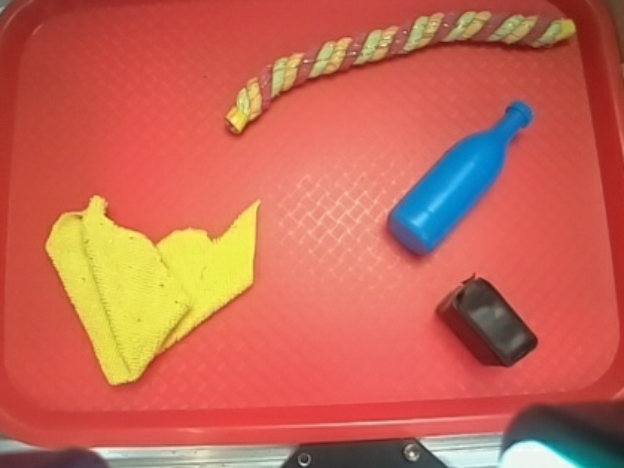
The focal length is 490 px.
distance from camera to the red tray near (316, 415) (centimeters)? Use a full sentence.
In this image, the depth of the red tray near (316, 415) is roughly 27.0cm.
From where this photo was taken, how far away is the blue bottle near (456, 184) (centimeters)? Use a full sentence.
The blue bottle near (456, 184) lies at roughly 27.8cm from the camera.
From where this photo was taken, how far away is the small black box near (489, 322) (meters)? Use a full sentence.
The small black box near (489, 322) appears at a camera distance of 0.254m.
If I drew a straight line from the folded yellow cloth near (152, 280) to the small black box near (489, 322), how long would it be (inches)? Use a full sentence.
From the folded yellow cloth near (152, 280) to the small black box near (489, 322) it is 7.5in.
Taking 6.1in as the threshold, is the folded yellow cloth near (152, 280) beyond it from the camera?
Yes.
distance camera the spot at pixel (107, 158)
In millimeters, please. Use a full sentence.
In camera coordinates, the spot at pixel (107, 158) has a depth of 312mm.
